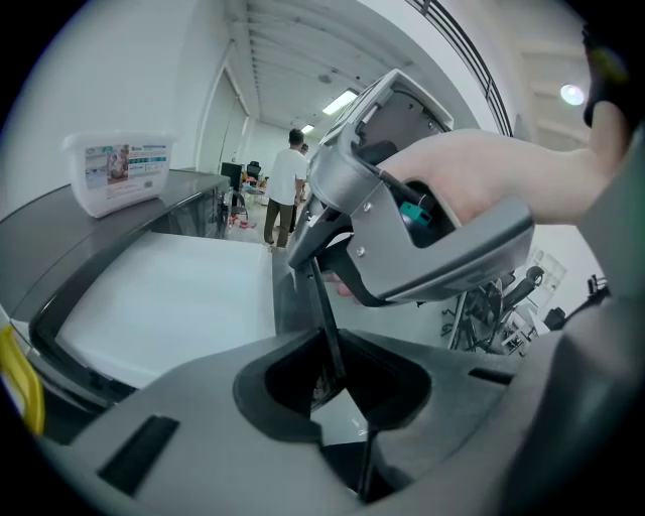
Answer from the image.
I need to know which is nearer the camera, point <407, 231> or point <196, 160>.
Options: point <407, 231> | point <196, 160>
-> point <407, 231>
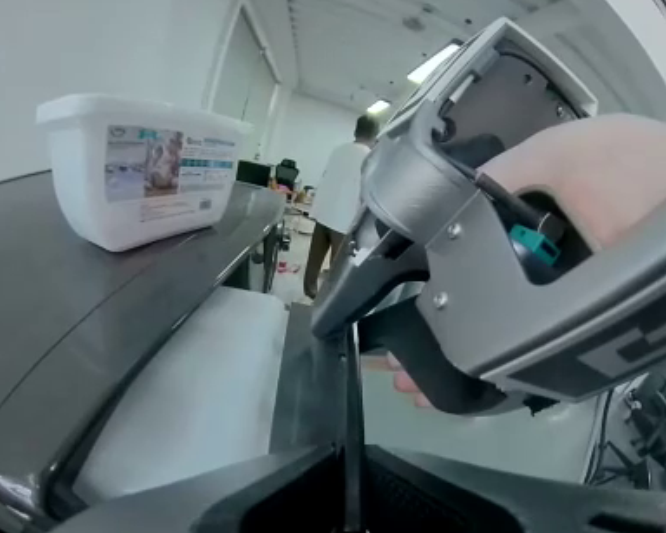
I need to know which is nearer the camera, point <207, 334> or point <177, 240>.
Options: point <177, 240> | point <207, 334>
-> point <207, 334>
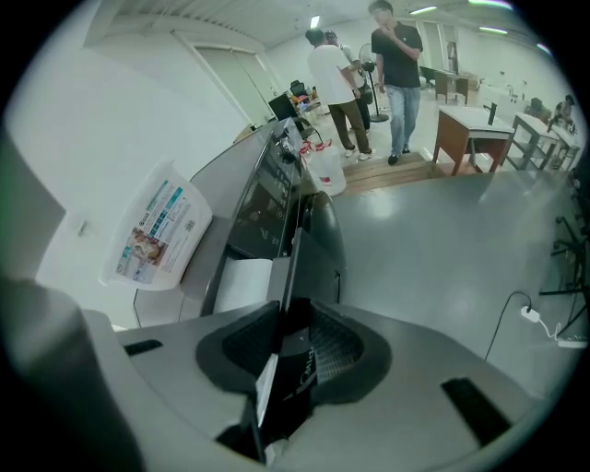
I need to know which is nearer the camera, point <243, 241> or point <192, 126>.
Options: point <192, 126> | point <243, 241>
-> point <243, 241>
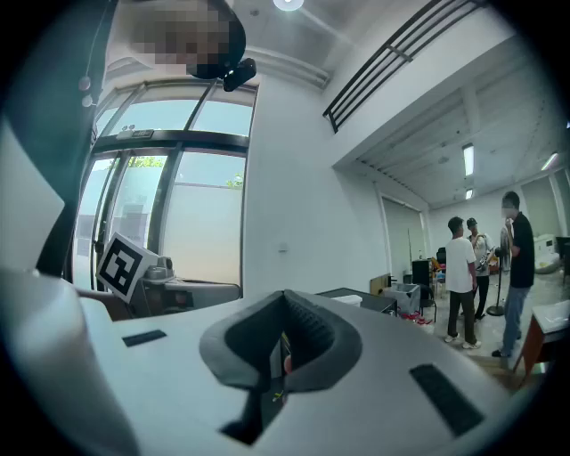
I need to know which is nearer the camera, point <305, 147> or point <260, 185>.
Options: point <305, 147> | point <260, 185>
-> point <260, 185>
